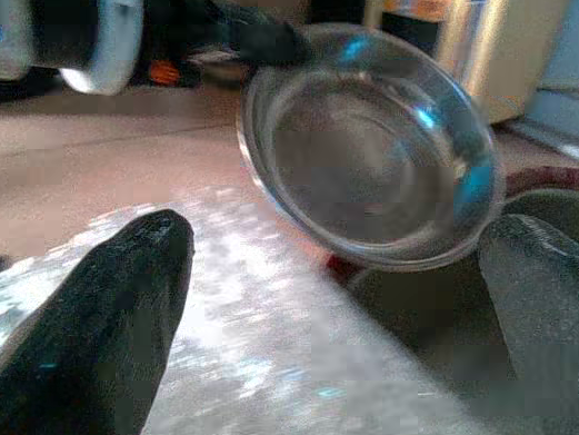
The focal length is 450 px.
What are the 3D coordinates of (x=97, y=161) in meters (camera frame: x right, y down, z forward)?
(-0.134, -0.039, 0.314)

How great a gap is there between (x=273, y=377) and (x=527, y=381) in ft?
0.24

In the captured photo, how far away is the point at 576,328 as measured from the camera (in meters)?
0.07

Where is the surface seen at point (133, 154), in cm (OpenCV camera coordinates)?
(-11.3, -4.6, 32.8)

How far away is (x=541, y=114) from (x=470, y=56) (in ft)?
0.56

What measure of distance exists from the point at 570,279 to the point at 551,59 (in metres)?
0.48

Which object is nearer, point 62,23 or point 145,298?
point 145,298

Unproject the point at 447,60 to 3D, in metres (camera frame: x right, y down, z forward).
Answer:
(0.133, -0.133, 0.367)

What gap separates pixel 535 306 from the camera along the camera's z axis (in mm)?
77

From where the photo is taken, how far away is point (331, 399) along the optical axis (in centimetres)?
12.7

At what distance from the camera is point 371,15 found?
16.31 inches

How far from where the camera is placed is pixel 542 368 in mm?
75

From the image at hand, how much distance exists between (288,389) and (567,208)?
348mm

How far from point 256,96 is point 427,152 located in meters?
0.11

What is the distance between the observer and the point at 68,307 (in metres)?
0.06

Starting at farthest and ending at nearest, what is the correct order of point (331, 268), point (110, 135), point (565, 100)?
point (565, 100)
point (110, 135)
point (331, 268)

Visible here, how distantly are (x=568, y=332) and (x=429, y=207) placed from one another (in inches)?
7.45

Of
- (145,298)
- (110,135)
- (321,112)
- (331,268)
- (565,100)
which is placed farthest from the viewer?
(565,100)

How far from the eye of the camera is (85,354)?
2.30 inches

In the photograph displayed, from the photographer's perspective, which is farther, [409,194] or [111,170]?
[111,170]

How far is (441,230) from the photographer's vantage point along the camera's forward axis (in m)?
0.23

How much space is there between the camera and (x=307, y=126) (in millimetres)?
251

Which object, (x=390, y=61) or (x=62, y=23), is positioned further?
(x=390, y=61)
